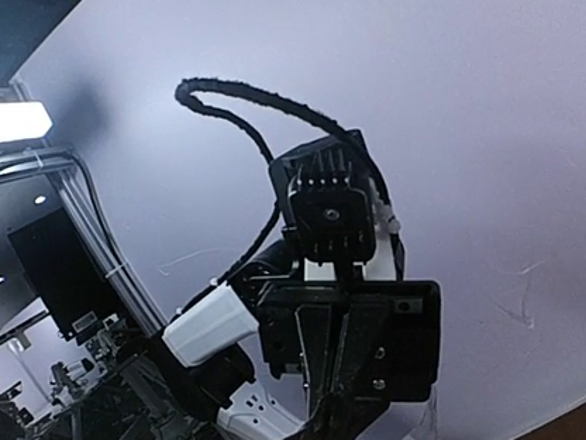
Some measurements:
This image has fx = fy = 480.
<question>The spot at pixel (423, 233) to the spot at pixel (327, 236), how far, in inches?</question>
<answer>About 17.2 inches, straight-line.</answer>
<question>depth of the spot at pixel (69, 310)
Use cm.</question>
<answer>I'd estimate 79.8 centimetres.</answer>
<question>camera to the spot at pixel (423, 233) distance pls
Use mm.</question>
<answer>Roughly 632 millimetres.</answer>
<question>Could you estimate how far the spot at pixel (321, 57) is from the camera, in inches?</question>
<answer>The depth is 24.0 inches.</answer>
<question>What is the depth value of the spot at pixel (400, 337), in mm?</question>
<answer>The depth is 260 millimetres.</answer>
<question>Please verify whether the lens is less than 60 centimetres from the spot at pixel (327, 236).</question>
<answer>Yes</answer>
